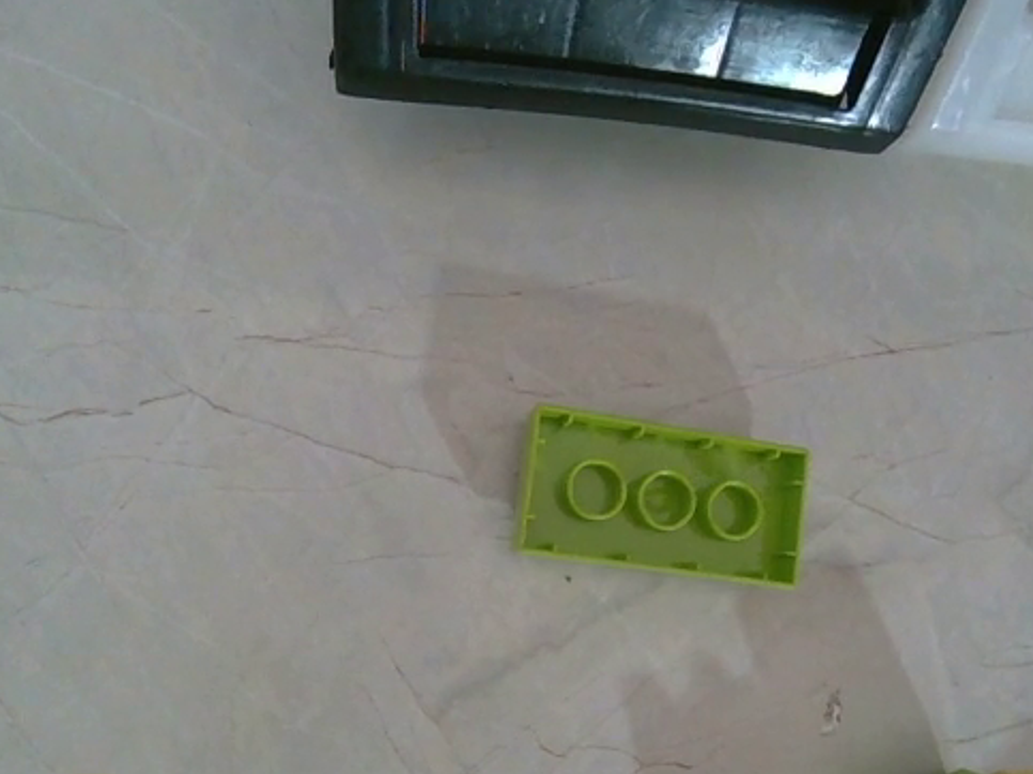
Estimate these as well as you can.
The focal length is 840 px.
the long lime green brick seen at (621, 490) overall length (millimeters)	64
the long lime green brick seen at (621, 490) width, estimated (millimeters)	31
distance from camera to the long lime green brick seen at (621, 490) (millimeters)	180
